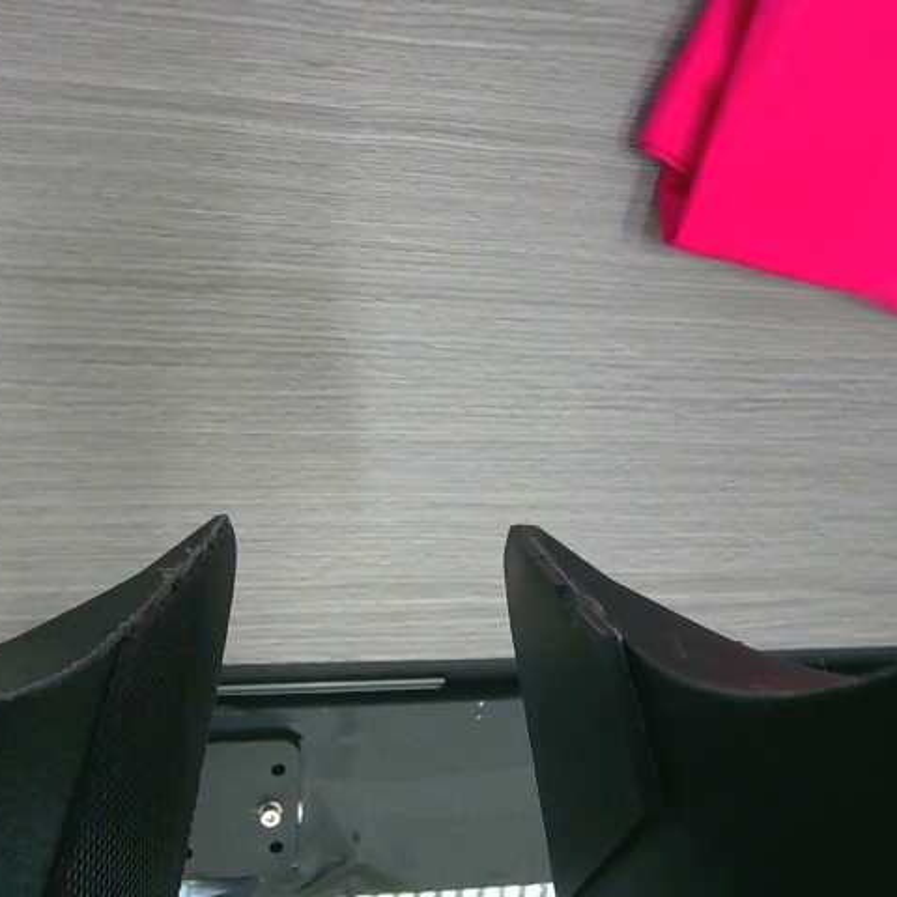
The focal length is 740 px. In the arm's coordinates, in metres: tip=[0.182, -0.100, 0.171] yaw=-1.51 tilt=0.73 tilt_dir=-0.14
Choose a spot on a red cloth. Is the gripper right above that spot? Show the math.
Red cloth: pixel (815, 129)
Spot straight below the gripper: (311, 433)
Error right in the picture ≈ 0.210 m
Error up in the picture ≈ 0.124 m
Picture right, in the arm's axes = (cos(yaw), sin(yaw)) = (cos(-1.51), sin(-1.51)) = (0.061, -0.998)
Picture up, in the arm's axes = (-sin(yaw), cos(yaw)) = (0.998, 0.061)
Move = error right · picture right + error up · picture up = 0.210 · (0.061, -0.998) + 0.124 · (0.998, 0.061) = (0.137, -0.202) m
New position = tip + move = (0.182, -0.100) + (0.137, -0.202) = (0.319, -0.302) m
Distance to move = √(0.137² + (-0.202)²) = 0.244 m
Lined up (within 0.02 m)? 0.244 ≥ 0.02, so no
